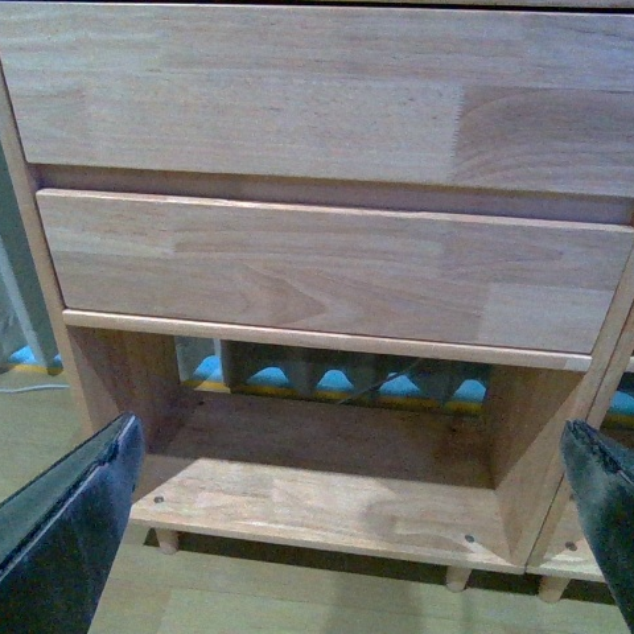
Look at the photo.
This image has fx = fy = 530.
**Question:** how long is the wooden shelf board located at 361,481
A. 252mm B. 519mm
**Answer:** B. 519mm

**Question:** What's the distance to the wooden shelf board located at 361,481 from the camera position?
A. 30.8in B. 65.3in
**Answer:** A. 30.8in

